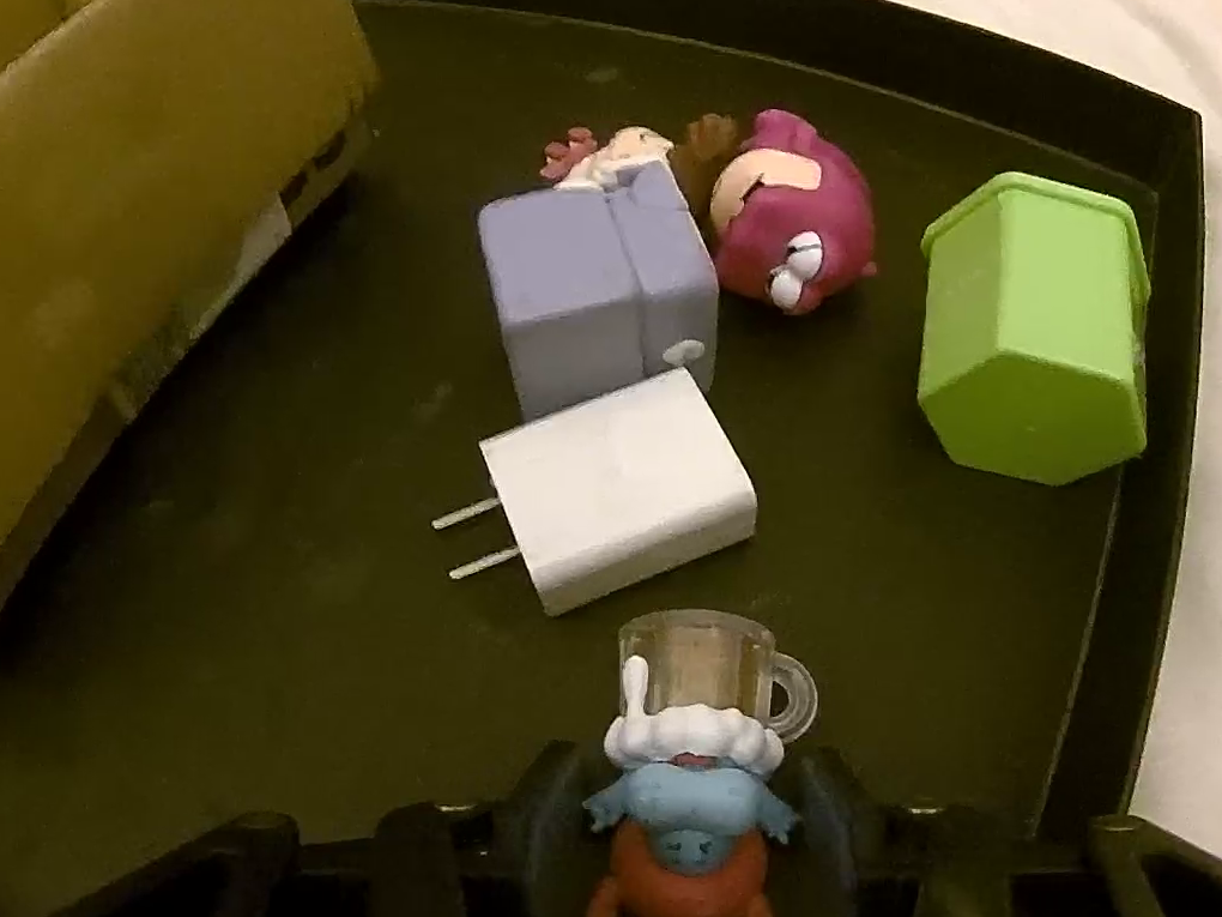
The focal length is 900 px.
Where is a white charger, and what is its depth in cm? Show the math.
Position in the image: (623, 487)
Opposite edges: (553, 413), (623, 587)
Apparent span = √((623 - 553)² + (587 - 413)²) = 188 px
True span ≈ 3.8 cm
Depth = focal length × true span / apparent span = 900 × 3.8 / 188 = 18.2 cm
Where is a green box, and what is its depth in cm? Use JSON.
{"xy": [1036, 270], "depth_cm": 16.9}
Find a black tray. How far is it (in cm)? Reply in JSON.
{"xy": [244, 621], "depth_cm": 18.2}
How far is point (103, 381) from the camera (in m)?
0.171
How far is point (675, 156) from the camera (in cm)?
21.1
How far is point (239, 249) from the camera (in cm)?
20.3
